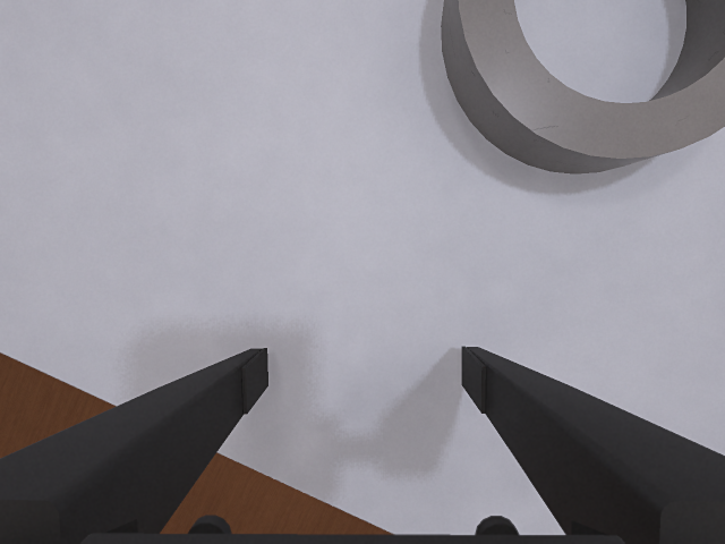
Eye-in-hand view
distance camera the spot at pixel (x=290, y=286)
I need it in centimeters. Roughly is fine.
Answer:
Roughly 14 cm
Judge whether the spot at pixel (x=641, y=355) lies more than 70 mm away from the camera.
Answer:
Yes
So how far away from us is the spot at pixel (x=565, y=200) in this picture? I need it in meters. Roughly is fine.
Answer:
Roughly 0.13 m
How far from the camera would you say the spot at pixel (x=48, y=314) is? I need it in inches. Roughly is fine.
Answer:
Roughly 6 in
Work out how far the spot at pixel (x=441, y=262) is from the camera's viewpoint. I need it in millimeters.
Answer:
Roughly 135 mm
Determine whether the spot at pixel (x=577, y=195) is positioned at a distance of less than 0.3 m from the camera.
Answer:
Yes
